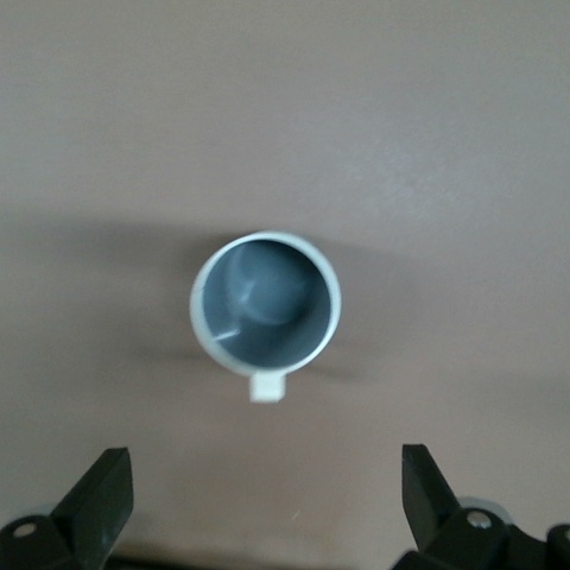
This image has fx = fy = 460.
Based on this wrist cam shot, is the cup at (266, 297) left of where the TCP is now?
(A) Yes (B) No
A
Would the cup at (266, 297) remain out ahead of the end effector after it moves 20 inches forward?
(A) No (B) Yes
A
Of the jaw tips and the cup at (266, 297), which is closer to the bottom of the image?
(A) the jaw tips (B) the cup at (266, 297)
A
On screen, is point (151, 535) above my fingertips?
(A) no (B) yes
A
